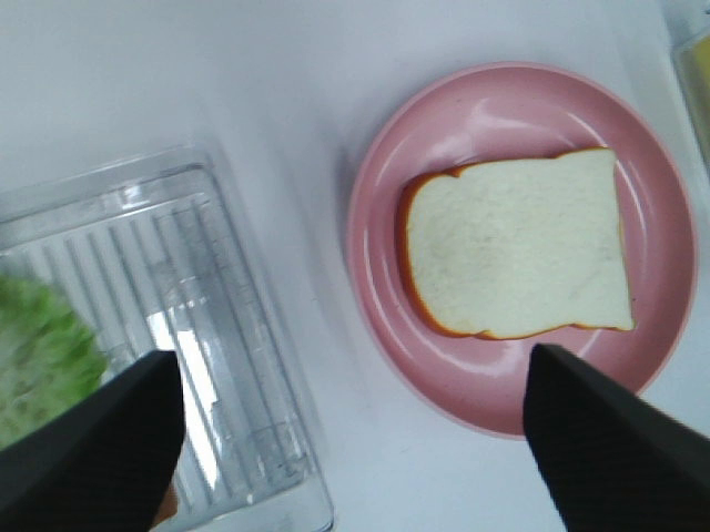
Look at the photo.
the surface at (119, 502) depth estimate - 0.091 m.
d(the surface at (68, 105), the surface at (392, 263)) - 0.193 m.
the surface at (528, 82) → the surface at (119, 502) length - 0.298 m.
